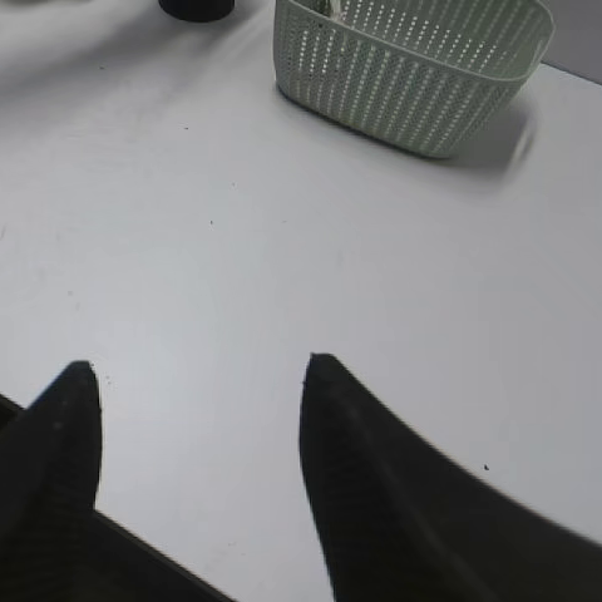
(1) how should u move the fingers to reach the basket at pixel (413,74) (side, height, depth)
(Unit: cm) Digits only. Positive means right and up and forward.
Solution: (15.6, 2.2, 36.2)
